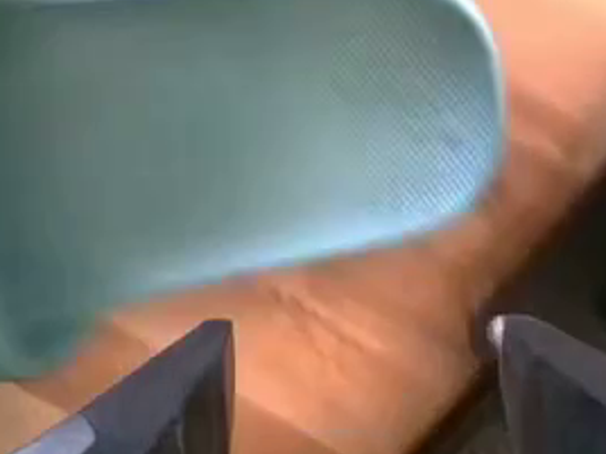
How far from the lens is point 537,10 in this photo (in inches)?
8.54

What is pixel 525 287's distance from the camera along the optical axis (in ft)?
0.741

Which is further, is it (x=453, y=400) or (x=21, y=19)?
(x=453, y=400)

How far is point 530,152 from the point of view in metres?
0.232

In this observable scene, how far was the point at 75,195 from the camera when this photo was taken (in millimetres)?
231

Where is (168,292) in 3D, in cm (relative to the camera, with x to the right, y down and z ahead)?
(-4.6, 2.2, 25.1)

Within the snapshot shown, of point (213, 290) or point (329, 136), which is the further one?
point (213, 290)

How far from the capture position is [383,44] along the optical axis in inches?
8.40

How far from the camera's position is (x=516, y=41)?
22.0 centimetres

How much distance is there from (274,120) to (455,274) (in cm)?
8.1

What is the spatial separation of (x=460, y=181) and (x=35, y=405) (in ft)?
0.572

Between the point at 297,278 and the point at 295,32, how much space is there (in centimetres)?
8.3

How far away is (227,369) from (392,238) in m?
0.144

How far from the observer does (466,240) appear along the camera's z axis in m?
0.244

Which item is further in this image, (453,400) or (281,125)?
(453,400)

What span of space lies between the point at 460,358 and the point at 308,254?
0.069 metres

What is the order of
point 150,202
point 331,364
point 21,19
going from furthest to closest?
1. point 331,364
2. point 150,202
3. point 21,19

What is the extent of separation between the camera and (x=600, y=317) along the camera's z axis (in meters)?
0.223

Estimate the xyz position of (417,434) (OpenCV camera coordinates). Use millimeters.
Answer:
(42, 77, 272)

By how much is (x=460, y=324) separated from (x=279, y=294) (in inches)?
2.50

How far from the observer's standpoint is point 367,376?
26.4 centimetres

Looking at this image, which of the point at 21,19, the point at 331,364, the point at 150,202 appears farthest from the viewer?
the point at 331,364

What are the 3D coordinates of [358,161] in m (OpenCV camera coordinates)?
(0.017, -0.020, 0.225)
